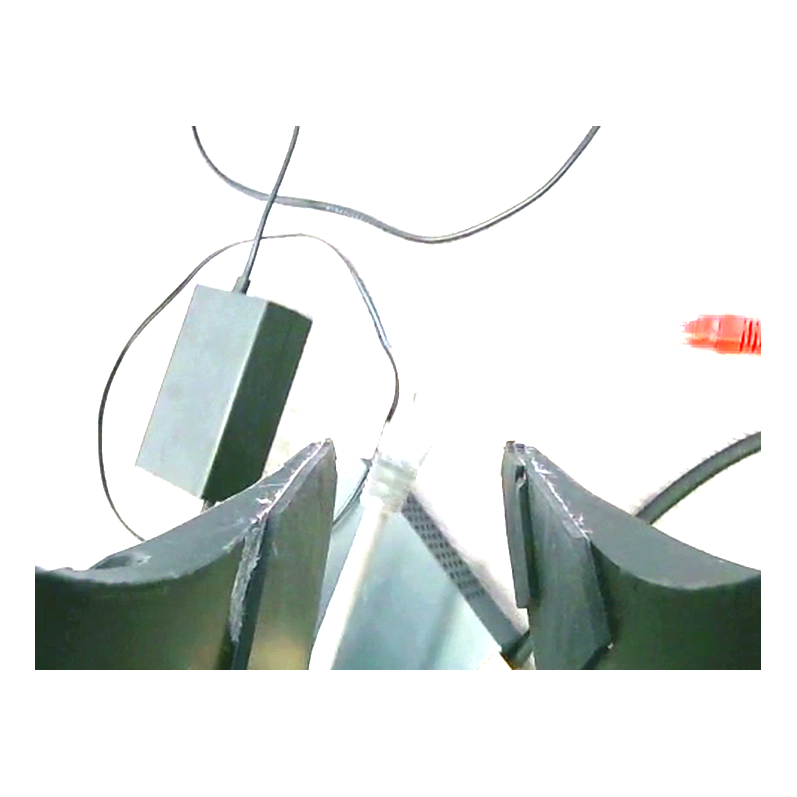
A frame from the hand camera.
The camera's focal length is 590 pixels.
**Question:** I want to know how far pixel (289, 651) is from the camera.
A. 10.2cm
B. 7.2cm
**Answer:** A. 10.2cm

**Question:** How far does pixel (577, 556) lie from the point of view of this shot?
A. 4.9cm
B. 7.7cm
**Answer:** B. 7.7cm

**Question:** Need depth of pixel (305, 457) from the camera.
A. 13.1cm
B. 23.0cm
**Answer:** A. 13.1cm

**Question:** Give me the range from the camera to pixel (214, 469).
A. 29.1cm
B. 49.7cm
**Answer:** A. 29.1cm

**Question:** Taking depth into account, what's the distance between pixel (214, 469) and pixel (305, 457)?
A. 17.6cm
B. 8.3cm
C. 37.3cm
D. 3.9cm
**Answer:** A. 17.6cm

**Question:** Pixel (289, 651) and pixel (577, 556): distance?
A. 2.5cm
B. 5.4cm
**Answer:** B. 5.4cm

